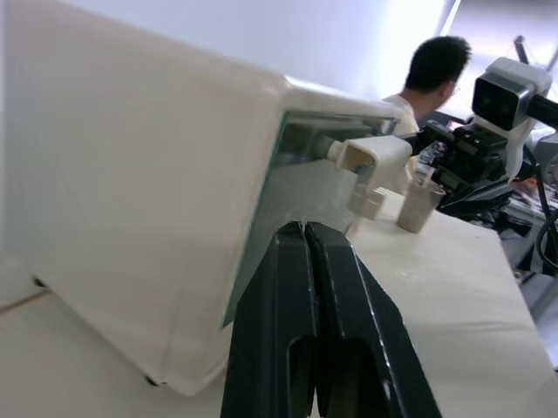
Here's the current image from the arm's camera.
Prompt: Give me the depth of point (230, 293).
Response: It's roughly 15.5 centimetres from the lens.

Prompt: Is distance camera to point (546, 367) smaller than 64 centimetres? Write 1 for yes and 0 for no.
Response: 1

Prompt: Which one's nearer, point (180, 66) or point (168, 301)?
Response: Point (180, 66), I think.

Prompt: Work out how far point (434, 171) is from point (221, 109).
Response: About 24.6 centimetres apart.

